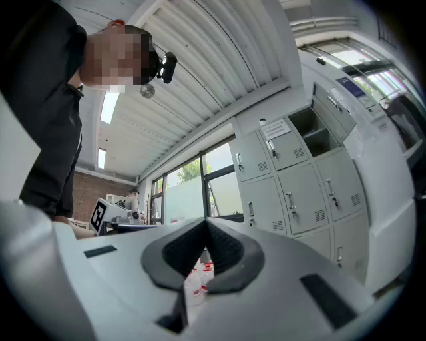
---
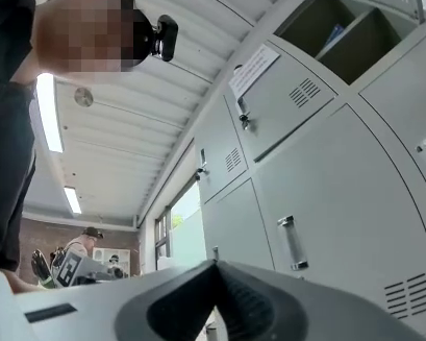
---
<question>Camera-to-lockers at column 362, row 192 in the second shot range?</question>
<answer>0.19 m</answer>
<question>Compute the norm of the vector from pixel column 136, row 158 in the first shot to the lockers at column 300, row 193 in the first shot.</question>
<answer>3.82 m</answer>
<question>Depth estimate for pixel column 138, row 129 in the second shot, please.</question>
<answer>2.13 m</answer>
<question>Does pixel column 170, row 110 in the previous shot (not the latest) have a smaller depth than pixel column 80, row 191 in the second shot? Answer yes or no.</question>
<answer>Yes</answer>
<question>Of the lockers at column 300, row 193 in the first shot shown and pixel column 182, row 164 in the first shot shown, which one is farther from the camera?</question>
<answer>Pixel column 182, row 164 in the first shot shown</answer>
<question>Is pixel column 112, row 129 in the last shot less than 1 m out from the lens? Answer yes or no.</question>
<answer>No</answer>
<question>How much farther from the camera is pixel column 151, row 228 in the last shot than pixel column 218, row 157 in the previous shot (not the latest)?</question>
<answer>1.72 m</answer>
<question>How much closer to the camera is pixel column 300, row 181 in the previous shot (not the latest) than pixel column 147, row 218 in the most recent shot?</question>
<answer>3.36 m</answer>
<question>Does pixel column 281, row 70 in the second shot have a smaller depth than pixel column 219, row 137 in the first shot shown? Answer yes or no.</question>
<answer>Yes</answer>
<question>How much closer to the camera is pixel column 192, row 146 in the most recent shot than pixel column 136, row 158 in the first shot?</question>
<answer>0.67 m</answer>
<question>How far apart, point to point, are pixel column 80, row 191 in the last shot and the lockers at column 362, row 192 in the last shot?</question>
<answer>4.26 m</answer>
